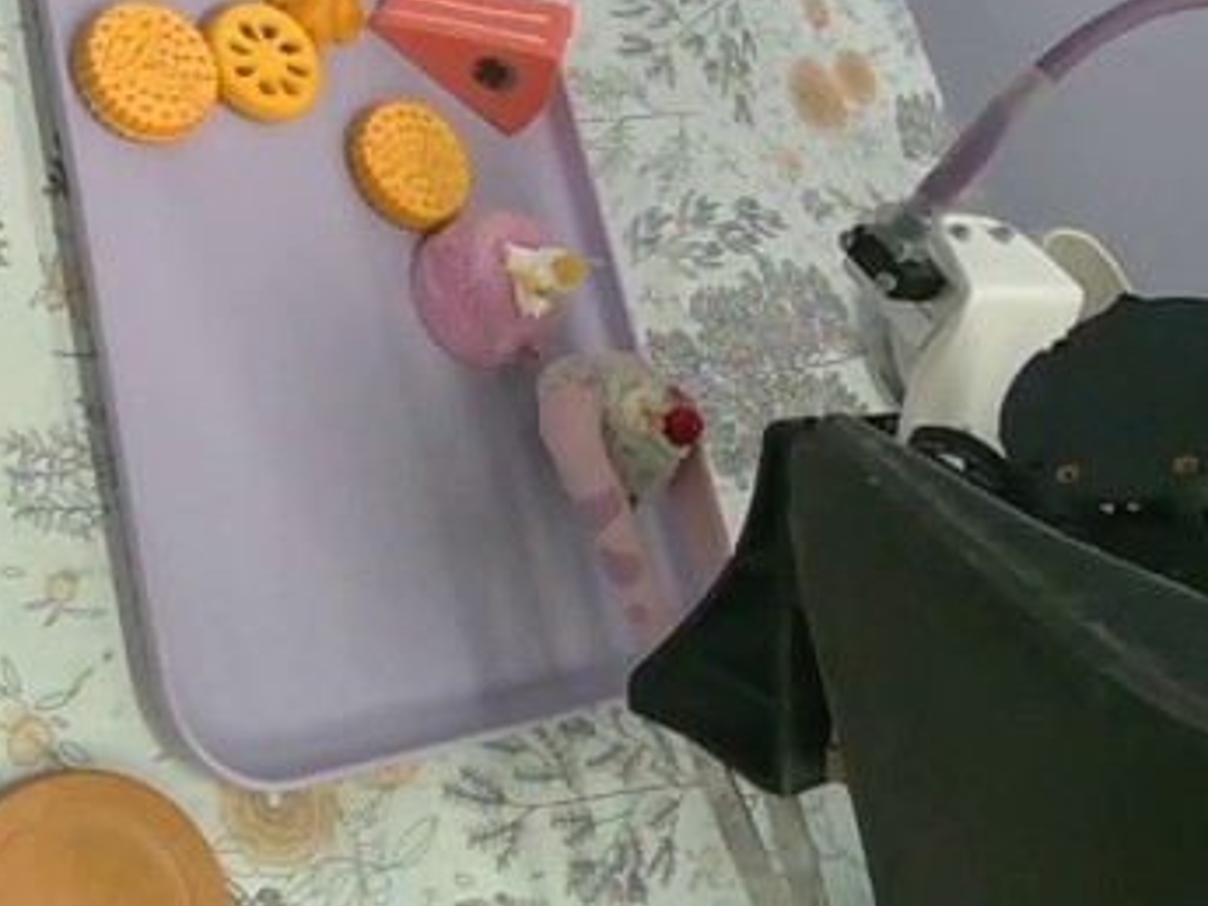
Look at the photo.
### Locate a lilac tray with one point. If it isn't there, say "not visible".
281,411

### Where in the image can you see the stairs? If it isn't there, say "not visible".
not visible

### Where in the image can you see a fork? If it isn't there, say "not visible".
not visible

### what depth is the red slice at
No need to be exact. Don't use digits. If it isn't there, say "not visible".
fifty-six centimetres

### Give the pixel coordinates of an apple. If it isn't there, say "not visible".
not visible

